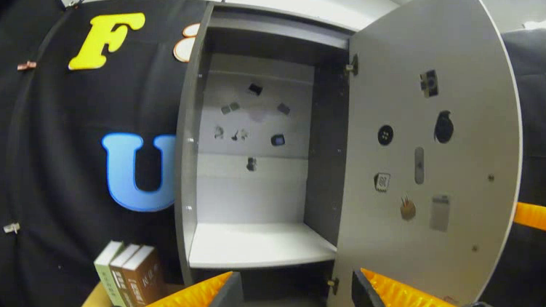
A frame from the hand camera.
Depth estimate for the pale shelf @ <260, 245>, please. Spell it out.
Answer: Fifty-three centimetres.
Give the depth of the cabinet @ <260, 147> relative to the camera. Spell it out.
Answer: Seventy-five centimetres.
Give me the range from the camera to point <310, 65>. Spell it out.
Answer: Seventy-seven centimetres.
